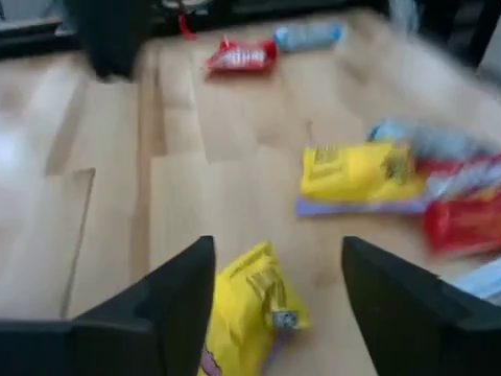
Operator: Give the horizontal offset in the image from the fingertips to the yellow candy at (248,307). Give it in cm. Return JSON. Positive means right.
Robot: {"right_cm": -1.0}
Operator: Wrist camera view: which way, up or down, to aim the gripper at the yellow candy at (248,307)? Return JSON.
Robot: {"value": "down"}
